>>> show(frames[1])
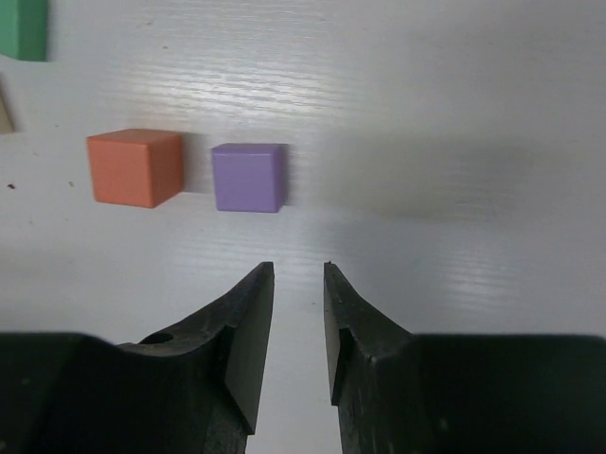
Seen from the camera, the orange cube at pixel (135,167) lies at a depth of 158 mm.
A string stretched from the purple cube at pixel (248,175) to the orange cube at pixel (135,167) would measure 48 mm.
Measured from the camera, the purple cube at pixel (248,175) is 166 mm away.
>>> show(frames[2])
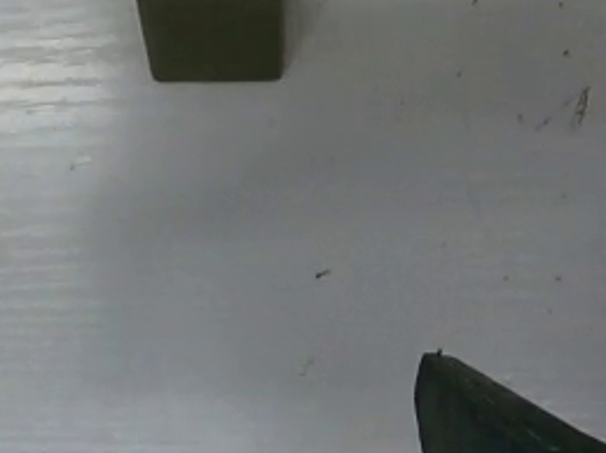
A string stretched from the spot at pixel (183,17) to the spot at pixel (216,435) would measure 102 mm.
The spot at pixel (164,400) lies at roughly 222 mm from the camera.
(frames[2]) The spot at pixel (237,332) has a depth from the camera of 217 mm.
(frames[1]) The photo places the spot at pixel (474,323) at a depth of 189 mm.
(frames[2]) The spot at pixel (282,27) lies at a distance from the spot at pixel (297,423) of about 95 mm.
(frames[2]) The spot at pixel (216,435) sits 224 mm from the camera.
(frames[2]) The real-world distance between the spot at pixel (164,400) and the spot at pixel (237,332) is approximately 26 mm.
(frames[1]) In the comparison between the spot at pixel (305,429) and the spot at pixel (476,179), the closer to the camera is the spot at pixel (476,179).
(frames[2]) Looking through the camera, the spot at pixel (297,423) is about 223 mm away.
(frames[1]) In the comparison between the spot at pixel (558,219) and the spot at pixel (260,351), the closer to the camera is the spot at pixel (260,351).
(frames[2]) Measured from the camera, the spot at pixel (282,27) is 188 mm away.
